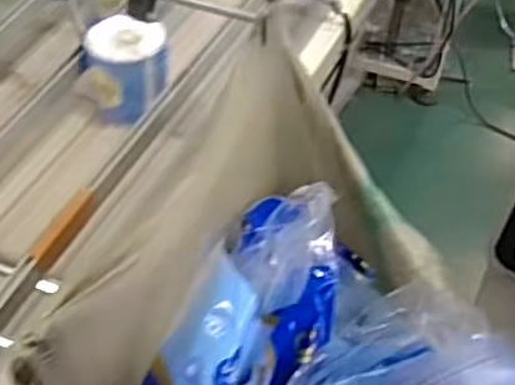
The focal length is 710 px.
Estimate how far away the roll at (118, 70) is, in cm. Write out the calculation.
Edge pixels: (124, 14), (124, 126)
True size: about 15.3 cm
Size in pixels = 126 - 14 = 112 px
Depth = focal length * true size / size in pixels = 710 * 15.3 / 112 = 97.0 cm
